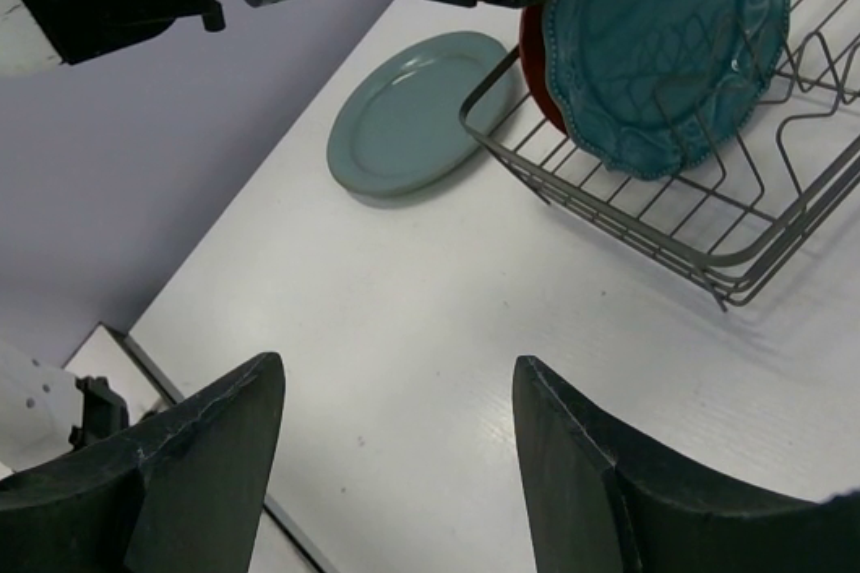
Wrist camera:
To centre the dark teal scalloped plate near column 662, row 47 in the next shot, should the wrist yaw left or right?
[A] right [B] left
A
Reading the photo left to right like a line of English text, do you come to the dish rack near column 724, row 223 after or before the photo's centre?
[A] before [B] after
B
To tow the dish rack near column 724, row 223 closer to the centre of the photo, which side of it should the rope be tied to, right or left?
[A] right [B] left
B
